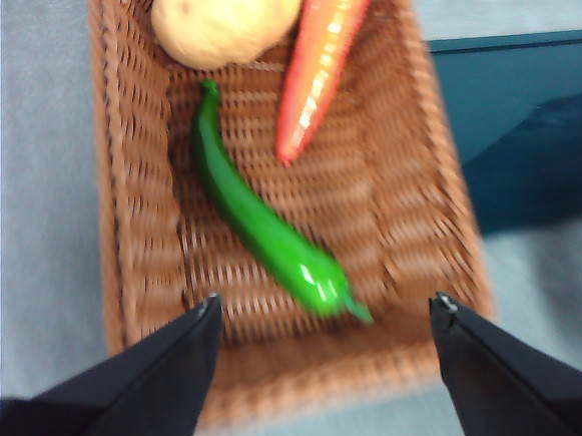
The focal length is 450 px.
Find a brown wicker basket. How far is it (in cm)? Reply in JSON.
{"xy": [431, 190], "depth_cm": 27.8}
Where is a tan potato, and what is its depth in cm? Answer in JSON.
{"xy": [225, 17], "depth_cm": 26.7}
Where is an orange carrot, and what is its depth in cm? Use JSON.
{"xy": [321, 60], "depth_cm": 28.7}
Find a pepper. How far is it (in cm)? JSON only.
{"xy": [262, 228], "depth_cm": 25.9}
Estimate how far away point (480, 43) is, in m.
0.391
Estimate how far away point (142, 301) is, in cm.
21.8
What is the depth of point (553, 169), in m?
0.368
